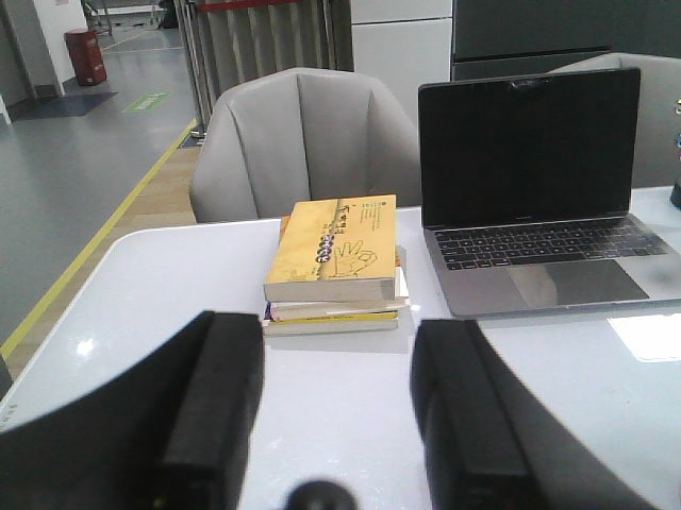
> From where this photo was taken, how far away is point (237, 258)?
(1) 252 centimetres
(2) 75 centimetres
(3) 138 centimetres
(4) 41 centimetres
2
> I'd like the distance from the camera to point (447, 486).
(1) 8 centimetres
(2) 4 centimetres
1
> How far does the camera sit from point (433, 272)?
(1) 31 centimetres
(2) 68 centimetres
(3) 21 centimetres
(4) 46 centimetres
2
